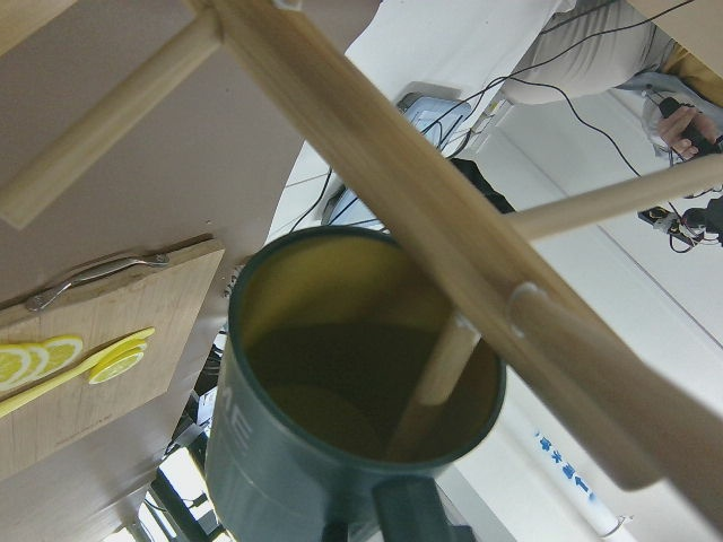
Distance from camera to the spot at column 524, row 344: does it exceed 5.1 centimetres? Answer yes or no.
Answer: Yes.
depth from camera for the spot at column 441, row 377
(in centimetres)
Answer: 14.3 centimetres.
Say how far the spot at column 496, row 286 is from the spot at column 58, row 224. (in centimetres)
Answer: 33.7 centimetres.
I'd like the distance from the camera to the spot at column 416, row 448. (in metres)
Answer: 0.151 metres.
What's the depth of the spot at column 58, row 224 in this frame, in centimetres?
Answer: 35.9 centimetres.
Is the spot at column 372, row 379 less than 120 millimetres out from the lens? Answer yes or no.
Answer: No.
